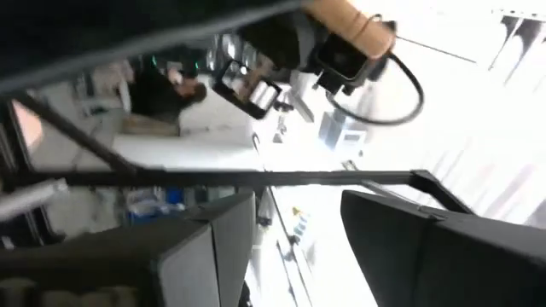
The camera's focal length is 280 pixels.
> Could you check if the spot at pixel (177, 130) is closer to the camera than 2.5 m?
No.
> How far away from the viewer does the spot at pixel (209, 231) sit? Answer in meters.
0.062 m.
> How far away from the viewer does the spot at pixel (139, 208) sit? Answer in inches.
150.7 in.
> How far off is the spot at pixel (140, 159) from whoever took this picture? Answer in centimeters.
395.2 cm.
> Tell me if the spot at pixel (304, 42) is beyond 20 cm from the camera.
No.
